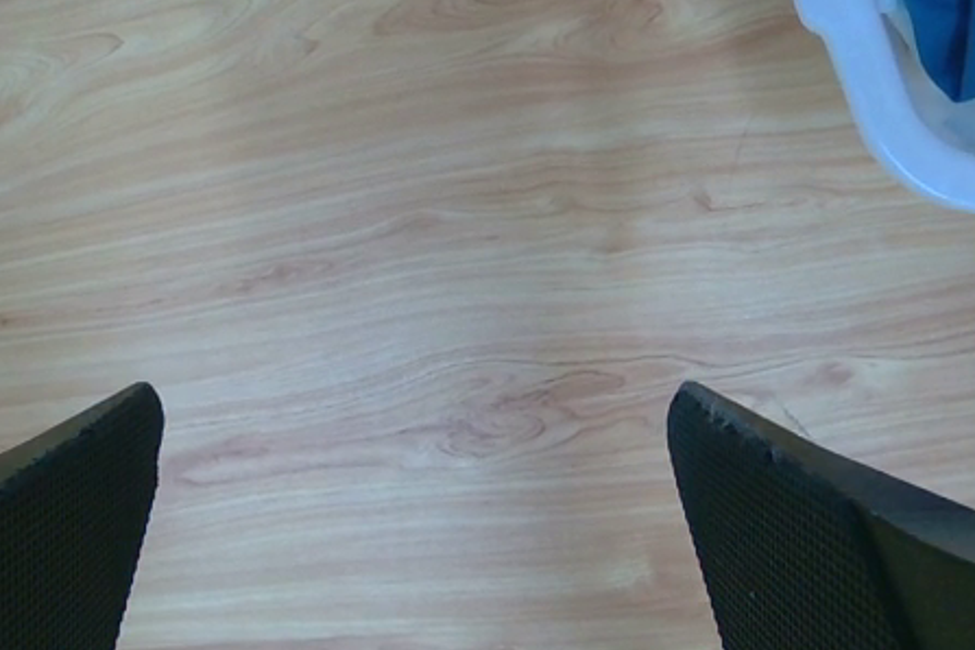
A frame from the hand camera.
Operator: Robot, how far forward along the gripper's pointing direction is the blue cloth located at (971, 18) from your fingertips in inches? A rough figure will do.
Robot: Along the tool axis, the blue cloth located at (971, 18) sits beyond the tool tip by 6in.
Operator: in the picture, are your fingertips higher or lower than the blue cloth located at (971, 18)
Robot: In the picture, the fingertips appear lower than the blue cloth located at (971, 18).
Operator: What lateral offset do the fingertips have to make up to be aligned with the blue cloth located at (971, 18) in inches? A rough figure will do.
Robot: Laterally, the blue cloth located at (971, 18) lies away from the gripper tips by 6in to the right.
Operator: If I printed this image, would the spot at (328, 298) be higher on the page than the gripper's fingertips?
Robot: Yes.
